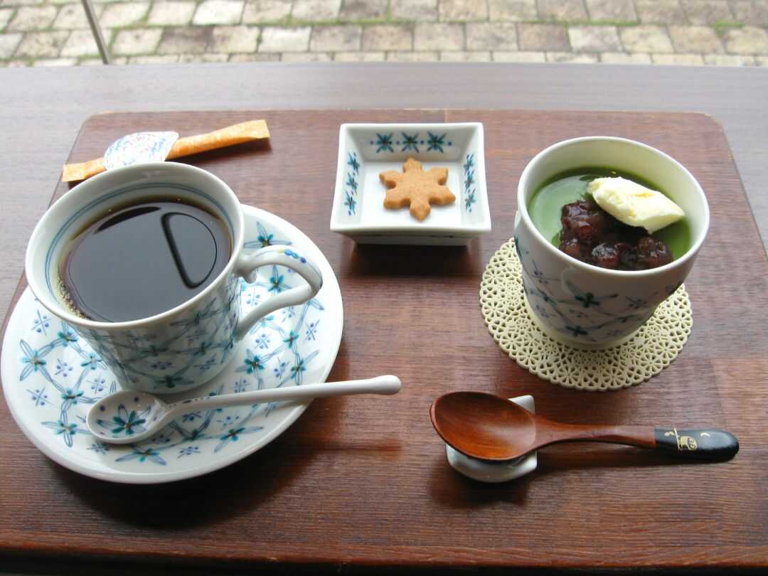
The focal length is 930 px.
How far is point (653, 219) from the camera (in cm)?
36.8
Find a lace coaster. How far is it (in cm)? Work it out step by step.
Position in the image: (567, 357)
Endpoints: (480, 308), (673, 358)
Size in the image = sqrt((673 - 480)^2 + (358 - 308)^2) = 199 px
Physical size: about 8.8 cm
Depth = focal length * physical size / size in the image = 930 * 8.8 / 199 = 41.1 cm
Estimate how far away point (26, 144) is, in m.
0.523
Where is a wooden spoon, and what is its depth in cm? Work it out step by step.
Position in the image: (533, 431)
Endpoints: (432, 419), (738, 447)
Size in the image = sqrt((738 - 432)^2 + (447 - 419)^2) = 307 px
Physical size: about 12.3 cm
Depth = focal length * physical size / size in the image = 930 * 12.3 / 307 = 37.3 cm
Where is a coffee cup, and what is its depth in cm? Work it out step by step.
Position in the image: (185, 323)
Endpoints: (38, 224), (257, 321)
Size in the image = sqrt((257 - 38)^2 + (321 - 224)^2) = 240 px
Physical size: about 9.5 cm
Depth = focal length * physical size / size in the image = 930 * 9.5 / 240 = 36.8 cm
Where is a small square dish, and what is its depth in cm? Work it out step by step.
Position in the image: (392, 156)
Endpoints: (336, 183), (483, 182)
Size in the image = sqrt((483 - 336)^2 + (183 - 182)^2) = 147 px
Physical size: about 7.5 cm
Depth = focal length * physical size / size in the image = 930 * 7.5 / 147 = 47.4 cm
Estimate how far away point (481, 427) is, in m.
0.374
